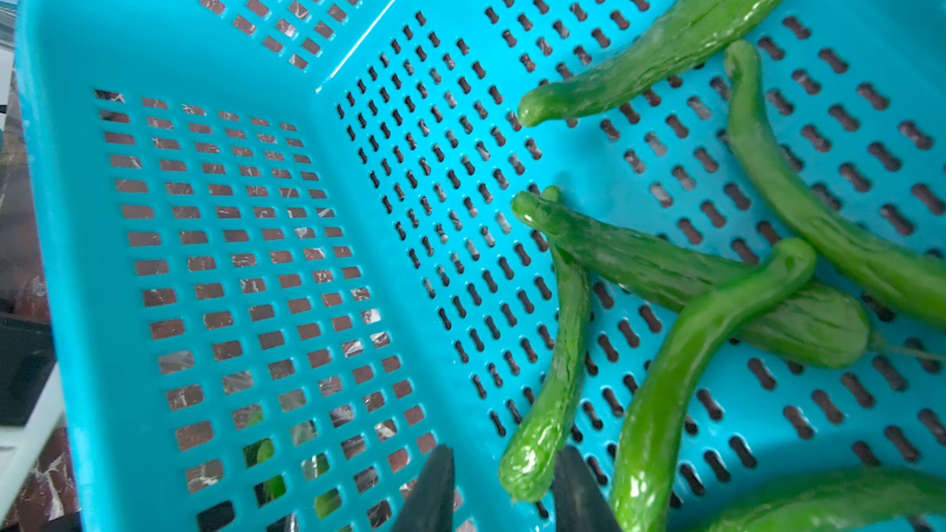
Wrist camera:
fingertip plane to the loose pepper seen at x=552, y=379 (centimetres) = 4
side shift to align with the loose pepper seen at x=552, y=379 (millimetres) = right 17
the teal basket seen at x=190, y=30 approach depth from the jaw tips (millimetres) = 138
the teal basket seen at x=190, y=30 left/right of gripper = left
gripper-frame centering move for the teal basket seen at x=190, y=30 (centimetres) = left 14; up 8
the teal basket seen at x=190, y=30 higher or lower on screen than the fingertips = higher
